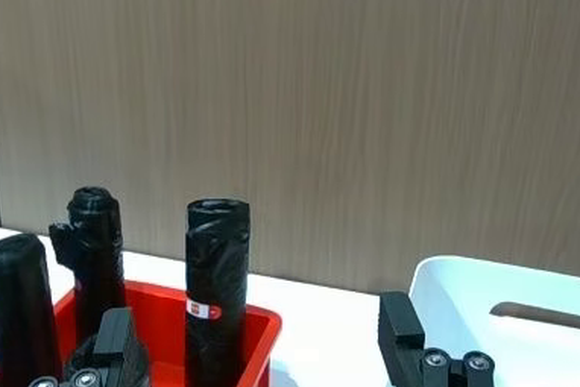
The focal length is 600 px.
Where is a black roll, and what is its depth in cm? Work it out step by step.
Position in the image: (217, 237)
Edge pixels: (188, 307), (244, 310)
Apparent span = √((244 - 188)² + (310 - 307)²) = 56 px
Real span ≈ 4.1 cm
Distance = focal length × real span / apparent span = 600 × 4.1 / 56 = 43.9 cm
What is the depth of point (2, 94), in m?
0.693
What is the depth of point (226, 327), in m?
0.432
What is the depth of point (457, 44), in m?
0.524
